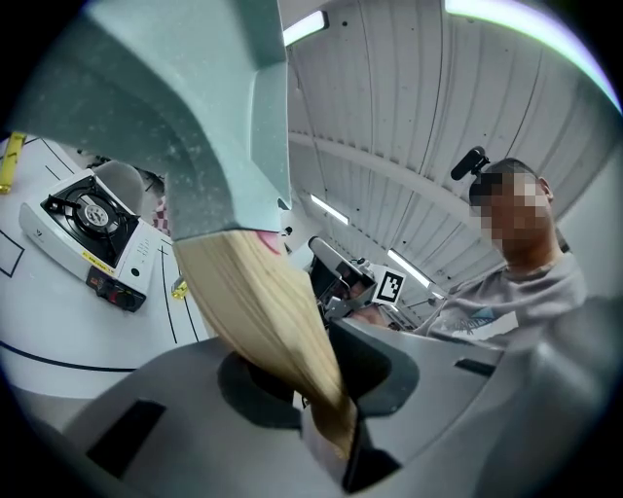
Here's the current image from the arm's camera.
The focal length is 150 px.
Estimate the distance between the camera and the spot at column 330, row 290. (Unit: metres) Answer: Roughly 0.27 meters.
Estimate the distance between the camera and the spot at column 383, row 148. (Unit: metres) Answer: Roughly 1.60 meters.
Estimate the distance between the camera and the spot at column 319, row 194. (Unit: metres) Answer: Roughly 3.98 meters.
